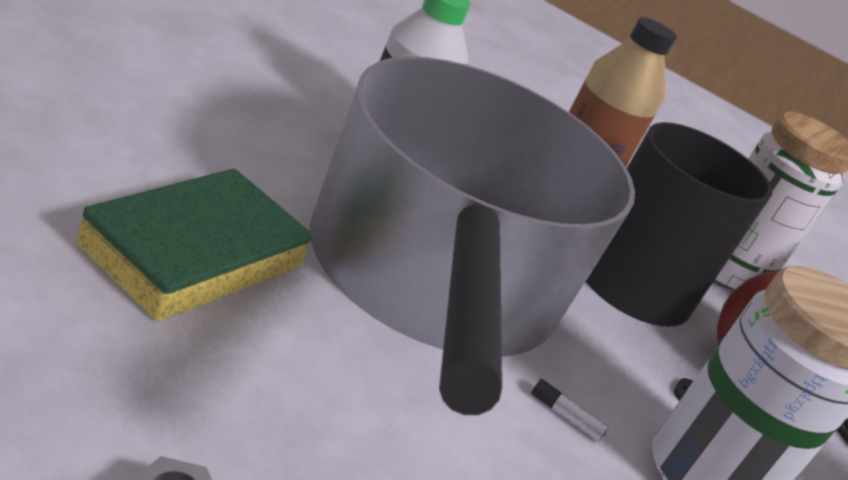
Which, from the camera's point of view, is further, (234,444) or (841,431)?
(841,431)

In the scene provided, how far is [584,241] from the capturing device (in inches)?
20.76

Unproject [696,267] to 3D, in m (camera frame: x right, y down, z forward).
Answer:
(0.171, 0.017, 0.631)

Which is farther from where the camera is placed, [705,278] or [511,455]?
[705,278]

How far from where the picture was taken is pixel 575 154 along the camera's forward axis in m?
0.634

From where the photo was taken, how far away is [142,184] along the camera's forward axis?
57.1 centimetres

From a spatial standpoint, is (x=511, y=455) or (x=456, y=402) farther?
(x=511, y=455)

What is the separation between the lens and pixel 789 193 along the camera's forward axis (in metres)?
0.683

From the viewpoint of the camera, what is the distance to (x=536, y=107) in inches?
25.29

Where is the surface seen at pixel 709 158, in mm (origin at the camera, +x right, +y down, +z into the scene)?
(193, -55, 677)

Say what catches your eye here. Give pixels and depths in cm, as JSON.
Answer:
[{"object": "mug", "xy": [678, 224], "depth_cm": 61.5}, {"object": "battery", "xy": [570, 410], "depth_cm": 53.6}]

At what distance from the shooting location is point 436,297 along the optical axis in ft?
1.745

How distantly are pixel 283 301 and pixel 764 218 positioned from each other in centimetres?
35.4

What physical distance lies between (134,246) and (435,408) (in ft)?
0.556

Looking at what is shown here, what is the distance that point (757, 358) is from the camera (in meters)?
0.476

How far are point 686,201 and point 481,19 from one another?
1.493ft

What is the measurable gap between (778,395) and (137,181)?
36.0 cm

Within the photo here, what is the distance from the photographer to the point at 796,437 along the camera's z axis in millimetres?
480
